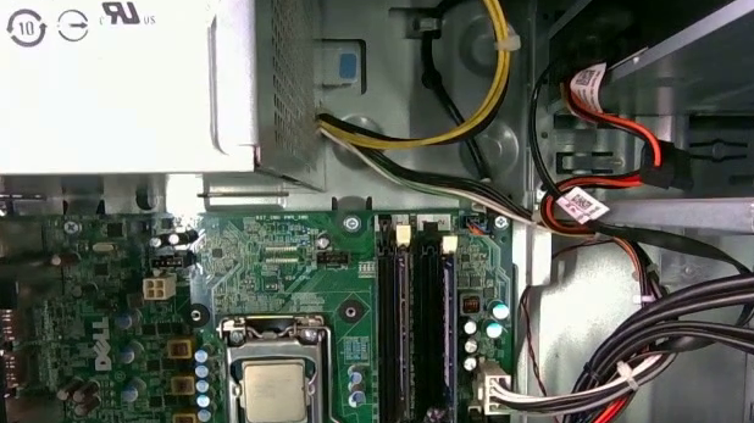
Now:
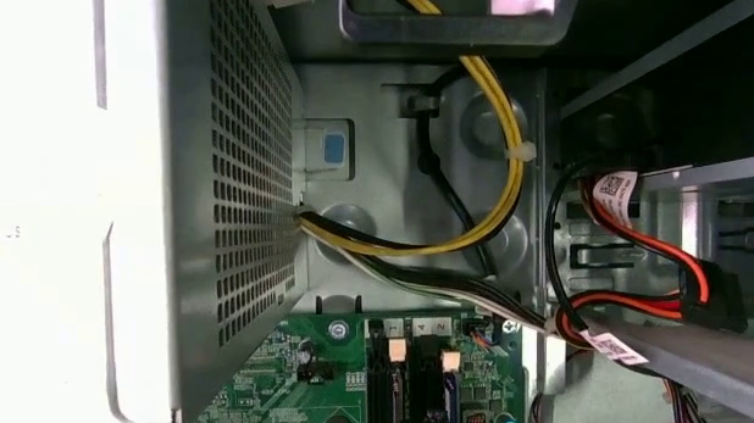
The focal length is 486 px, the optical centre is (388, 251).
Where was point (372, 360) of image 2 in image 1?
[381, 247]
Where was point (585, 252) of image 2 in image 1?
[569, 159]
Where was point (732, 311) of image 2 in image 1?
[679, 172]
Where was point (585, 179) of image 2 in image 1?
[565, 79]
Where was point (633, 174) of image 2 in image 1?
[603, 66]
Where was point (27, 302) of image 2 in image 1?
[158, 68]
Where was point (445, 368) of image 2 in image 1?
[445, 251]
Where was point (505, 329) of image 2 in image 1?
[498, 225]
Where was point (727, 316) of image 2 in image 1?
[675, 175]
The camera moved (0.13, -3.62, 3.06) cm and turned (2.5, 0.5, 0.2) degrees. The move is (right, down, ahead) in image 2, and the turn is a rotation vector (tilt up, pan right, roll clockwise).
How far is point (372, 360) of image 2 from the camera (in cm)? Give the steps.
Same point in image 1: (381, 247)
Lens distortion: small
Corrected for the turn = (381, 247) rotated by (-2.5, -0.5, -0.2) degrees = (377, 268)
Shift in y = 268 - 360 = -92 px
Pixels from centre = 268 - 251 = 17 px
Depth = (focal length * move down - pixels from centre * move ahead) / shift = (486 * (-3.62) - 17 * 3.06) / (-92) = (-1759.32 - 52.02) / (-92) = -1811.34 / (-92) = 19.7 cm
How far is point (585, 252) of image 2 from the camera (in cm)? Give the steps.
Same point in image 1: (569, 159)
Lens distortion: small
Corrected for the turn = (569, 159) rotated by (-2.5, -0.5, -0.2) degrees = (563, 180)
Shift in y = 180 - 252 = -72 px
Pixels from centre = 180 - 251 = -71 px
Depth = (focal length * move down - pixels from centre * move ahead) / shift = (486 * (-3.62) - (-71) * 3.06) / (-72) = (-1759.32 - (-217.26)) / (-72) = -1542.06 / (-72) = 21.4 cm
